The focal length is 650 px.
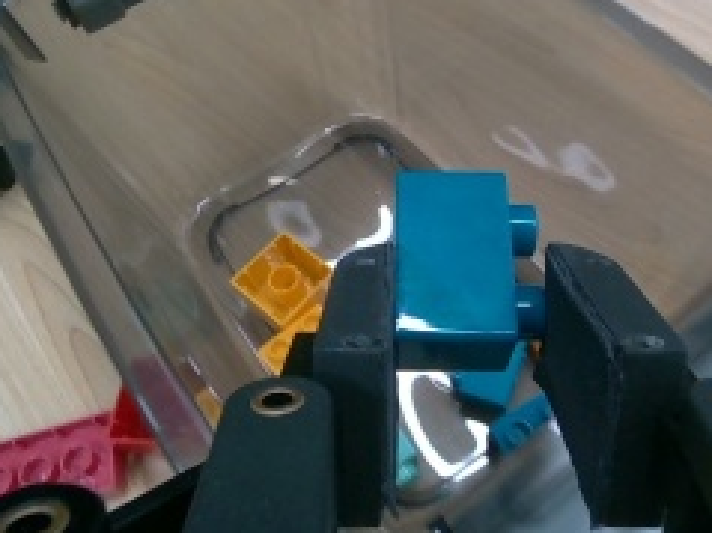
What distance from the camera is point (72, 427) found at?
27.0 cm

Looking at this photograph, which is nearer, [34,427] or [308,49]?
[34,427]

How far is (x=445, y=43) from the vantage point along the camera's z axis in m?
0.265

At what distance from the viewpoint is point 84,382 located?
0.958 feet

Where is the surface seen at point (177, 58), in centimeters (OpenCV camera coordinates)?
(-7.4, -8.7, 27.7)

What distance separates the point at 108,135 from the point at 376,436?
233mm

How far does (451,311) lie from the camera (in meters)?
0.099

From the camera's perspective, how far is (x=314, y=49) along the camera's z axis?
0.308 m

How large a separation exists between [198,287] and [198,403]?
17.3 centimetres

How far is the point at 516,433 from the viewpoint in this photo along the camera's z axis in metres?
0.226

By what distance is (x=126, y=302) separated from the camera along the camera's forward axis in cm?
15.5

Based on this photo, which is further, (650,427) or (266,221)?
(266,221)

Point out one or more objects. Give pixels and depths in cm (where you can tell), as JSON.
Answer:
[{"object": "teal brick", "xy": [457, 272], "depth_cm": 10.5}, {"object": "clear plastic container", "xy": [683, 93]}]

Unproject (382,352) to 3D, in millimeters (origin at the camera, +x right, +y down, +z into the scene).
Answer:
(3, 10, 76)

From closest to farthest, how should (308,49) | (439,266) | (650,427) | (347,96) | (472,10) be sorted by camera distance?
(650,427)
(439,266)
(472,10)
(308,49)
(347,96)

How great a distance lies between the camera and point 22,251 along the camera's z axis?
1.094ft

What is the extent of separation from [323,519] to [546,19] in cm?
18.8

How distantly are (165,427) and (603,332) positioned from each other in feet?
0.279
